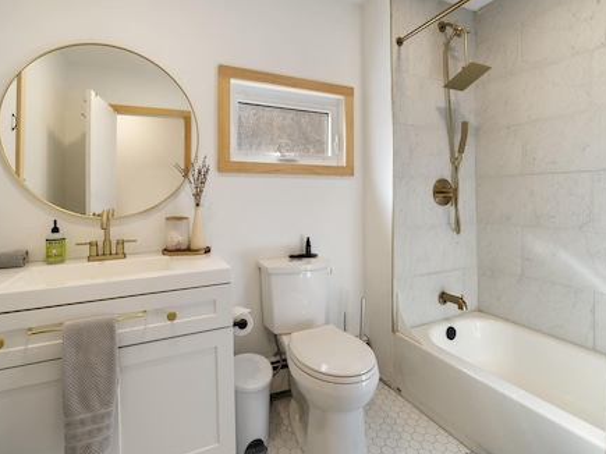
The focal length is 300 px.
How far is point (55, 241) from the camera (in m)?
1.289
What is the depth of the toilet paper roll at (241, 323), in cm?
139.9
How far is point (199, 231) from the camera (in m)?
1.489
